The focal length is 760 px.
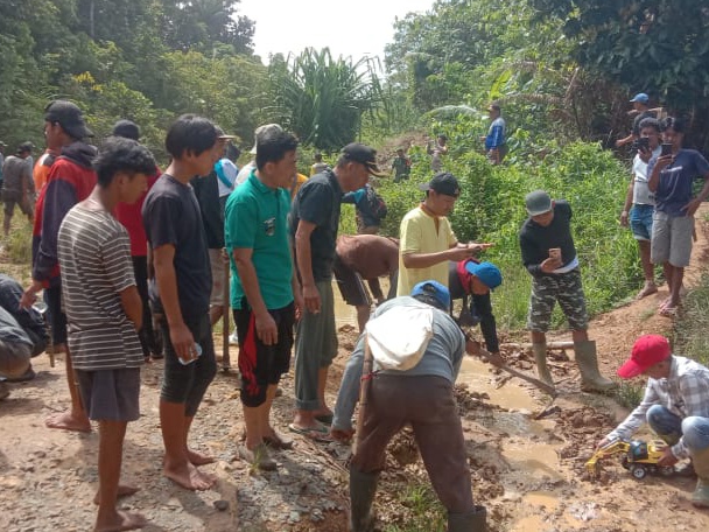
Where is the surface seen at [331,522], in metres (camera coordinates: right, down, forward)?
(-0.11, 1.28, 3.80)

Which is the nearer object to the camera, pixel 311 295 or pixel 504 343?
pixel 311 295

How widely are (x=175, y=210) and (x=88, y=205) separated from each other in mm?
372

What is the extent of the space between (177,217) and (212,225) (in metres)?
1.76

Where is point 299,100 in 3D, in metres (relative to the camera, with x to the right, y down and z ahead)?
(-1.48, -4.41, 20.34)

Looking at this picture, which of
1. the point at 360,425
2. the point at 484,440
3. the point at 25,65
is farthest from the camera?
the point at 25,65

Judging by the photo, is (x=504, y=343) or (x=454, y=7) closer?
(x=504, y=343)

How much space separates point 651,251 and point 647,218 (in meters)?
0.44

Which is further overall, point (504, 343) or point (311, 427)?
point (504, 343)

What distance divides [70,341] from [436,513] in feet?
7.07

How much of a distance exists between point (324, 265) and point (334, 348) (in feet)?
1.97

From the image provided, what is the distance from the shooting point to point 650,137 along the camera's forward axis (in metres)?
7.03

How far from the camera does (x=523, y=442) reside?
535cm

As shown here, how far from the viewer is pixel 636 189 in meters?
7.41

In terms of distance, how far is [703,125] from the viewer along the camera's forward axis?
38.5 ft

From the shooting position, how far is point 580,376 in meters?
6.38

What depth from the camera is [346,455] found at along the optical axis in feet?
14.5

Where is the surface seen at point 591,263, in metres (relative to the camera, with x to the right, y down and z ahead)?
(2.67, -0.03, 8.56)

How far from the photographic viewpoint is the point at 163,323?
3492 millimetres

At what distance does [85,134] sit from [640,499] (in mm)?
3732

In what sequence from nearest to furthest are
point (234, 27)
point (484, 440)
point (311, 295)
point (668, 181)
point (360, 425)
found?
point (360, 425), point (311, 295), point (484, 440), point (668, 181), point (234, 27)

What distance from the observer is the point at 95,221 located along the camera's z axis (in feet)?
9.74
